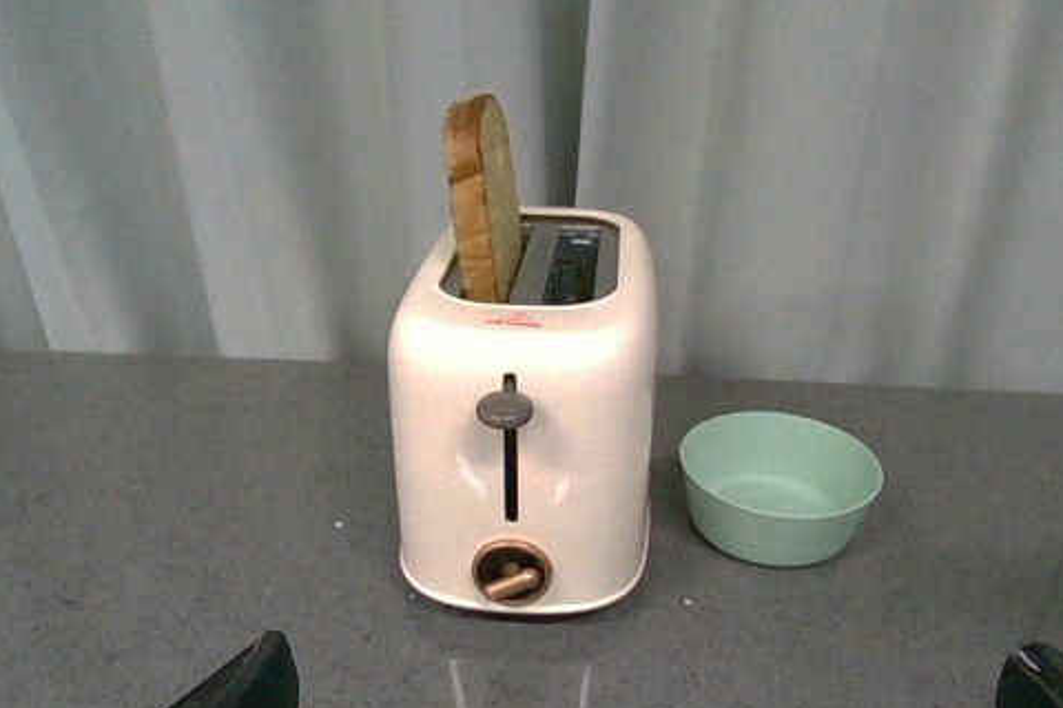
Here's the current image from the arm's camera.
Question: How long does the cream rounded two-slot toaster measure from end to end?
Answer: 18.9cm

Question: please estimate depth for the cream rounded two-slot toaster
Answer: 37.3cm

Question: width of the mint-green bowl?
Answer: 11.2cm

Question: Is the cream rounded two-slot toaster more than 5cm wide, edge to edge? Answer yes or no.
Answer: Yes

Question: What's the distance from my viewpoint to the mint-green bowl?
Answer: 57.1cm

